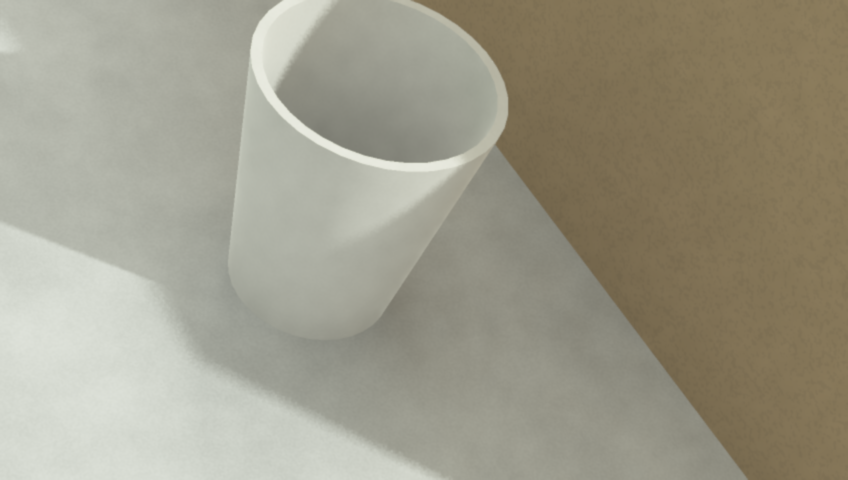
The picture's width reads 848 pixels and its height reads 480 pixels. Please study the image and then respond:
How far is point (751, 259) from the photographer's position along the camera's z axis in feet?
1.578

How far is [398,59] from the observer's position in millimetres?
484

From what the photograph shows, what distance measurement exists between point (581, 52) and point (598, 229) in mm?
57

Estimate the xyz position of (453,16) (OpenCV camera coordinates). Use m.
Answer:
(0.010, -0.077, 0.576)

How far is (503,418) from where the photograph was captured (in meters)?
0.491

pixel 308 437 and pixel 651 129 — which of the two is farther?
pixel 651 129

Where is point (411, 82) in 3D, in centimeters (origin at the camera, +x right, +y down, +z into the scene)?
(-0.4, -4.5, 48.6)

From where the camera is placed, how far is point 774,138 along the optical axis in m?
0.463

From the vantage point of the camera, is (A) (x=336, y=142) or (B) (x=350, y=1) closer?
(B) (x=350, y=1)

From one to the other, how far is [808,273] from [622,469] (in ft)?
0.262

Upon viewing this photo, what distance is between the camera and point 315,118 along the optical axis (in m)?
0.495

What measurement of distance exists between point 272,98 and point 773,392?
0.170m

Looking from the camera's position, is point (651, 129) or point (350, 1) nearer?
point (350, 1)

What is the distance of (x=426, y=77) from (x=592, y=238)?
0.090m

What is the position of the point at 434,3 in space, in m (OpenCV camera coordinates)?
(0.004, -0.082, 0.584)

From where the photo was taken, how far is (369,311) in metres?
0.487

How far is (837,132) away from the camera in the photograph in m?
0.444

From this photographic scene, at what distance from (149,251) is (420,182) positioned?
0.337 feet

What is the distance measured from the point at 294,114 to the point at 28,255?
0.086 metres

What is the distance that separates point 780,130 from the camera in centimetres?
46.1

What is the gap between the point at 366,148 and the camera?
19.81 inches
